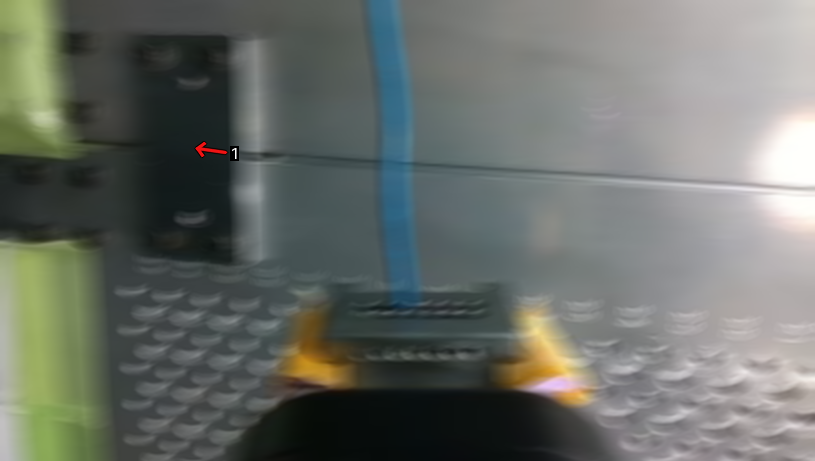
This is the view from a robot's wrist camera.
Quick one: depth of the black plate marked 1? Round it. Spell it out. twenty-six centimetres
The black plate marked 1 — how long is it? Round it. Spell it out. ten centimetres
